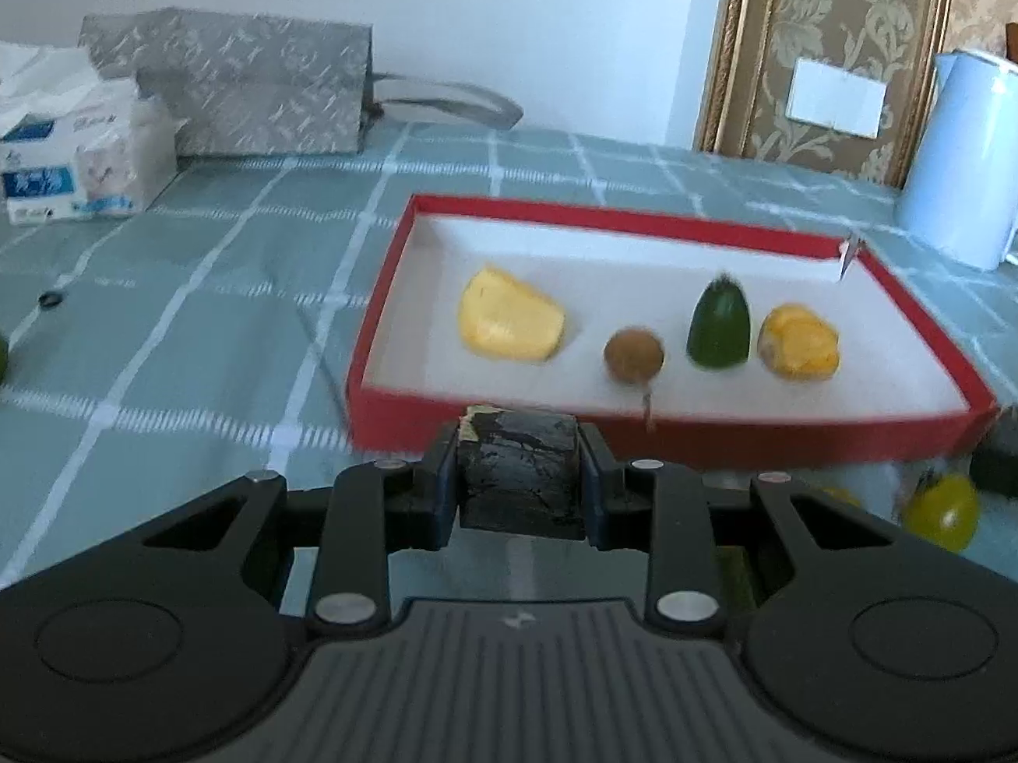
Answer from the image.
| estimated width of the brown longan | 2.8 cm. |
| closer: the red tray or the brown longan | The red tray. |
